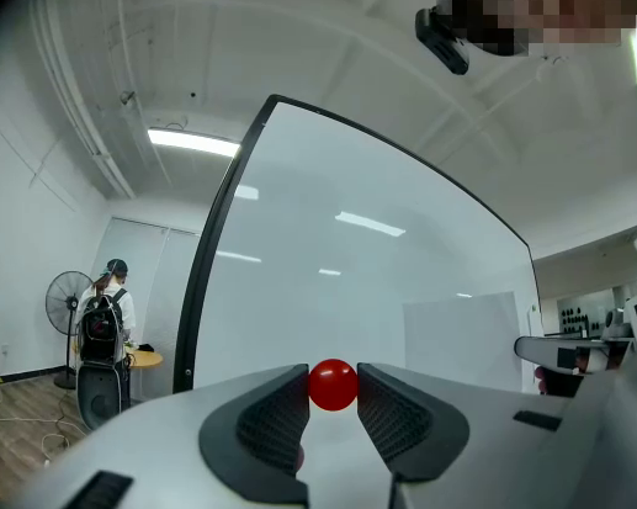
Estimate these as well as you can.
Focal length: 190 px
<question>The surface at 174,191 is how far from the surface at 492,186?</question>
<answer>~196.4 inches.</answer>
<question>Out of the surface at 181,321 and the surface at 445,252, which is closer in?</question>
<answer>The surface at 181,321.</answer>
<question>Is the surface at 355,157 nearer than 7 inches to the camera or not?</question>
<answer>Nope.</answer>
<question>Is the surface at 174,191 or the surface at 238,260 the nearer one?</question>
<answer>The surface at 238,260.</answer>
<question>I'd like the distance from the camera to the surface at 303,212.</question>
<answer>~9.1 inches.</answer>
